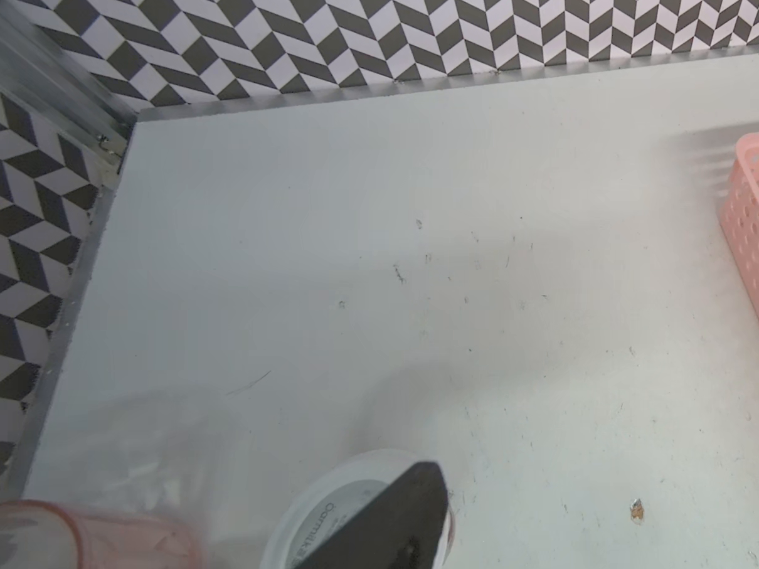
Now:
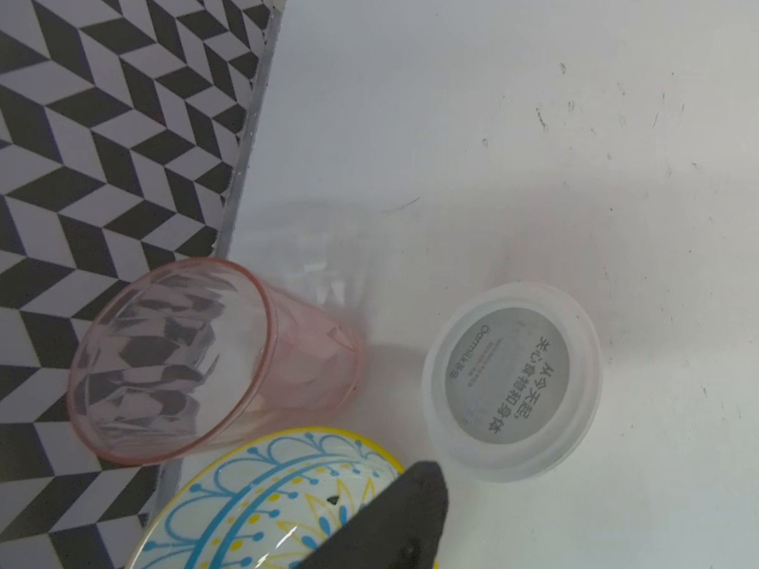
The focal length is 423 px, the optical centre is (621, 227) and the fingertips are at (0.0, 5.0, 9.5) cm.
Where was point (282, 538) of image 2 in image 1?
out of view
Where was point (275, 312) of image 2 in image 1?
[87, 541]
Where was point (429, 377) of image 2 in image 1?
out of view
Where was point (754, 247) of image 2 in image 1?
[600, 362]
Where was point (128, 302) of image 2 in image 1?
out of view
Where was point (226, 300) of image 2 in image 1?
[20, 538]
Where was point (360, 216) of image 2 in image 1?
[199, 403]
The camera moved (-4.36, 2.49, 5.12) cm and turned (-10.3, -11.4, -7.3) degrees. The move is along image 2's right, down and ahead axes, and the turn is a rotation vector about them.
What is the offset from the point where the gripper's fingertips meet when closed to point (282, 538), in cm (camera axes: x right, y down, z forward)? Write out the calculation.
In image 1: out of view, so can't triangulate
Estimated depth ≈ 20.0 cm
Right of the camera ≈ -16.3 cm
Down from the camera ≈ 13.8 cm
From the fingertips = (right, down, depth) - fingertips = (-16.3, 13.8, 20.0) - (0.0, 5.0, 9.5) = (-16.3, 8.8, 10.5) cm
Between the fingers? no
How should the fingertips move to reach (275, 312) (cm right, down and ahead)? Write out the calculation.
In image 1: (87, 541)
Lens distortion: small, but non-square pixels can throw off triangulation
Estimated depth ≈ 16.9 cm
Right of the camera ≈ -14.0 cm
Down from the camera ≈ 3.2 cm
From the fingertips = (right, down, depth) - fingertips = (-14.0, 3.2, 16.9) - (0.0, 5.0, 9.5) = (-14.0, -1.8, 7.4) cm
Between the fingers? no
